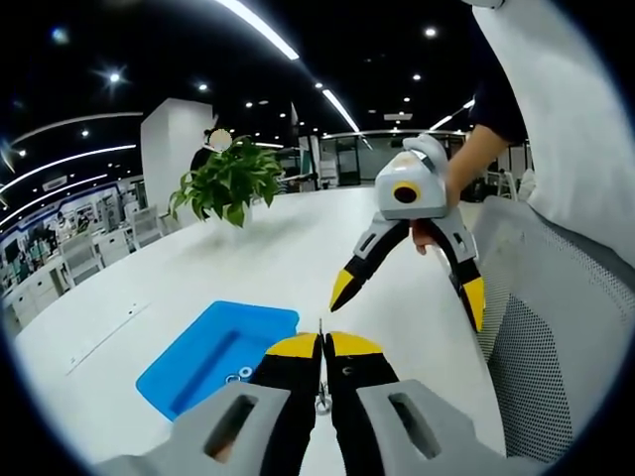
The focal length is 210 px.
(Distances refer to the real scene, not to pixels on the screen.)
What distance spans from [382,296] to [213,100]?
4.380m

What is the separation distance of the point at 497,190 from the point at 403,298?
5.458 m

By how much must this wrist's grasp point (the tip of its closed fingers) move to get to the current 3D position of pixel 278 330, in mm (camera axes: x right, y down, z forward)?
(-54, 49, 108)

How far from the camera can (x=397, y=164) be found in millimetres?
189

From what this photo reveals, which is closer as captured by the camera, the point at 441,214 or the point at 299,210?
the point at 441,214

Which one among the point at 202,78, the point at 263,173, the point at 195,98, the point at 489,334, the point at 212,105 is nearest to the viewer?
the point at 489,334

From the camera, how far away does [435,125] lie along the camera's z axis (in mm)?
4565

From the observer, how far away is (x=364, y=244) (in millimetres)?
240

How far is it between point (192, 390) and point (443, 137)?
254.31 inches

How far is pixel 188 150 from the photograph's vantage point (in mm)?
2628

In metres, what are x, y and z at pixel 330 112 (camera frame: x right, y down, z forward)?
(0.227, -3.215, 4.653)

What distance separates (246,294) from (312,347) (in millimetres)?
297

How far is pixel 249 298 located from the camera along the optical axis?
1.105ft

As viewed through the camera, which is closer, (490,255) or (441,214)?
(441,214)

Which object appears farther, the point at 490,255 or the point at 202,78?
the point at 202,78

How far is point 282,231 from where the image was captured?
2.348 feet

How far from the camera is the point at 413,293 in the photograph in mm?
300

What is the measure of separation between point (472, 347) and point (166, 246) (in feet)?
3.320

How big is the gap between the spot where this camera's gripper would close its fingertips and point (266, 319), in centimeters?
13.4

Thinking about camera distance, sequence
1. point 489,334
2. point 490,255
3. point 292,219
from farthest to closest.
point 292,219 > point 490,255 > point 489,334

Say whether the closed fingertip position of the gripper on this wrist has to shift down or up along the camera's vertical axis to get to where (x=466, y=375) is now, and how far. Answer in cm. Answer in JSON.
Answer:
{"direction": "down", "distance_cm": 8.1}

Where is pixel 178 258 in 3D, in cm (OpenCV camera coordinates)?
(-46.7, 6.4, 56.2)

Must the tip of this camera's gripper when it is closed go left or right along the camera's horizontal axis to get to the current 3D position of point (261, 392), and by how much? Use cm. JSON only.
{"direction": "left", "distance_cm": 2.3}

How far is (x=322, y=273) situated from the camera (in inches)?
15.82

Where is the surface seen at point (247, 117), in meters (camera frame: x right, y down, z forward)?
(-1.725, -2.810, 4.057)

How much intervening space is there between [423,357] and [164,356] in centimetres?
27.5

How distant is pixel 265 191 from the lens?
64.0cm
